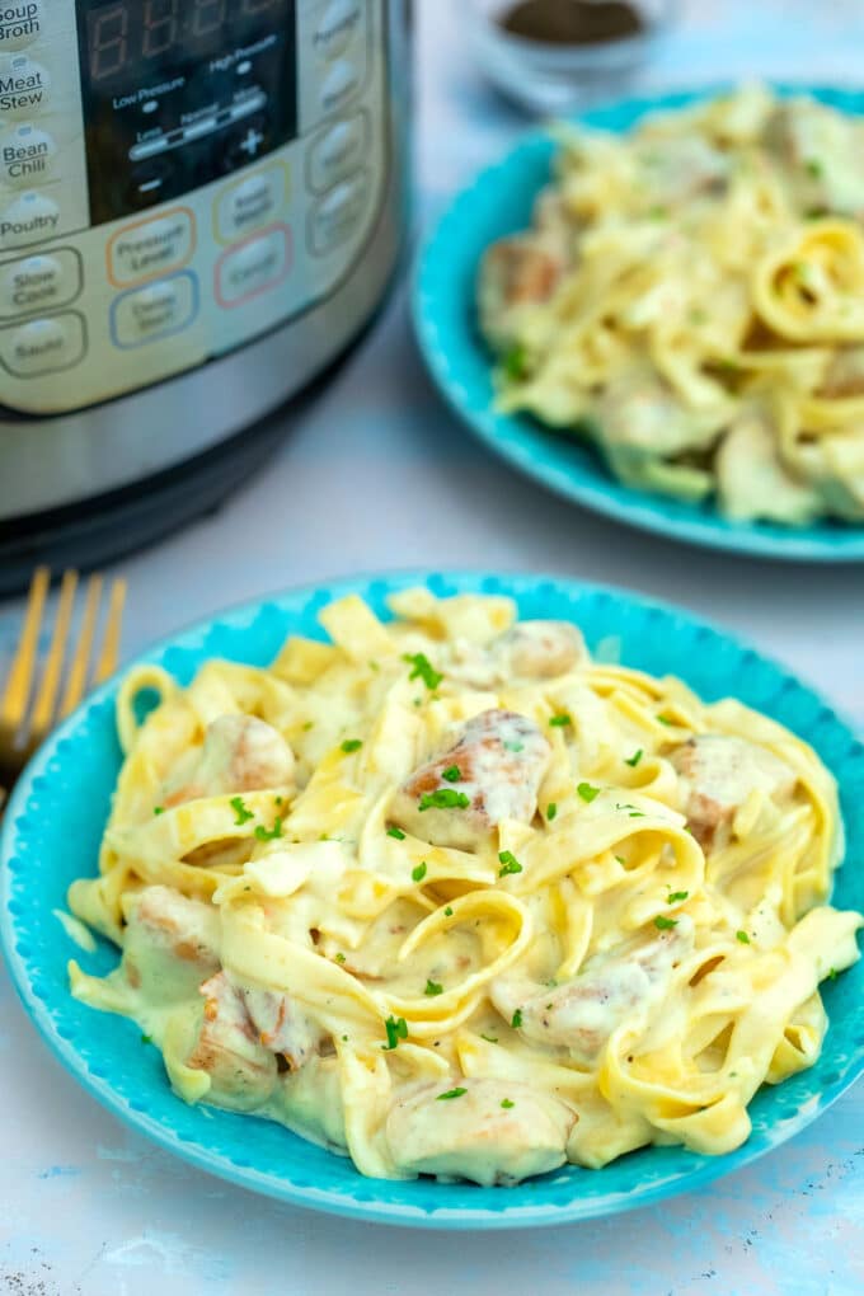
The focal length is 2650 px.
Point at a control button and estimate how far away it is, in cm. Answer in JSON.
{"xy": [150, 247], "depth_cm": 68.5}
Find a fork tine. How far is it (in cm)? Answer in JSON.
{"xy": [55, 658], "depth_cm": 72.2}
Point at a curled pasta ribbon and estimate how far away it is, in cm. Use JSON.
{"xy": [475, 982], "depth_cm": 60.6}
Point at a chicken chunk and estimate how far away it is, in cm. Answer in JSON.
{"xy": [597, 994], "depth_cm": 60.0}
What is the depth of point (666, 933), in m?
0.61
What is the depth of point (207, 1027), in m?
0.60
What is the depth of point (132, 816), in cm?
66.5
